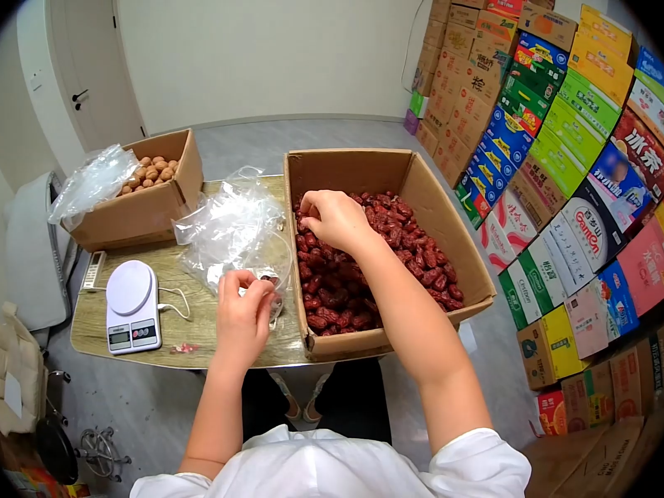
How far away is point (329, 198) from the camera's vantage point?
0.353m

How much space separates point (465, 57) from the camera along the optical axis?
139.1 cm

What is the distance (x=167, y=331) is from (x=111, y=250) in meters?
0.328

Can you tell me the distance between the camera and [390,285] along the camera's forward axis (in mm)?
307

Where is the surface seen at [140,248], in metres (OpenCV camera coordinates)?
(-0.509, -0.004, 0.541)

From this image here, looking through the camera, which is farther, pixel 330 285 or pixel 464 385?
pixel 330 285

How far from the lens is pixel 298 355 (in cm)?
45.5

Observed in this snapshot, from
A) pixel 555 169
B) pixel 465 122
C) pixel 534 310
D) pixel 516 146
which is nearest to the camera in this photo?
pixel 555 169

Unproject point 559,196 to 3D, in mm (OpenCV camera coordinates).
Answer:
(1190, -277, 912)

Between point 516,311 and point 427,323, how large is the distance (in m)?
1.414

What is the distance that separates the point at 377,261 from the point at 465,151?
6.117ft

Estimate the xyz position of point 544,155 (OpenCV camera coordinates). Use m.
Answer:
(1.204, -0.529, 0.988)

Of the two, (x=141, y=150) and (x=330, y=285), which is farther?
(x=141, y=150)

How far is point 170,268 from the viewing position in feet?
1.738

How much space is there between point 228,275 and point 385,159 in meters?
0.488

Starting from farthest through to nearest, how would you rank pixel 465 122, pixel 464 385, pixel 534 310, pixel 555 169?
pixel 465 122 > pixel 534 310 > pixel 555 169 > pixel 464 385

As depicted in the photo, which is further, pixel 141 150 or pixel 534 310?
pixel 534 310

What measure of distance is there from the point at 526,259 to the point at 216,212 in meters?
1.577

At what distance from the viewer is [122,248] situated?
0.525m

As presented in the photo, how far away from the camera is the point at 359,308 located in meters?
0.456

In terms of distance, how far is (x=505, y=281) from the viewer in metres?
1.381

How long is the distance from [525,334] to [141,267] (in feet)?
5.823

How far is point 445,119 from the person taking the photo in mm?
1851
